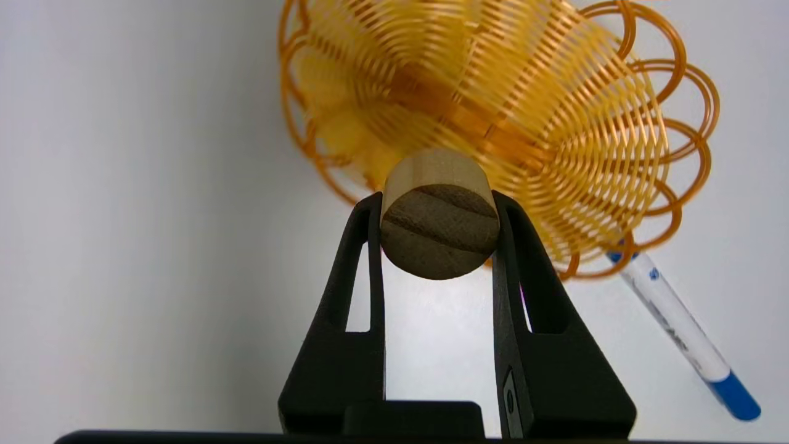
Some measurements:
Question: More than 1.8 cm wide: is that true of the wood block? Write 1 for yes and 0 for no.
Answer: 1

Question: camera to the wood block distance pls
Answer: 10.0 cm, roughly.

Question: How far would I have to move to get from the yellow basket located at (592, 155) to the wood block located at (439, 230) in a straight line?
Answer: Close to 11.8 cm.

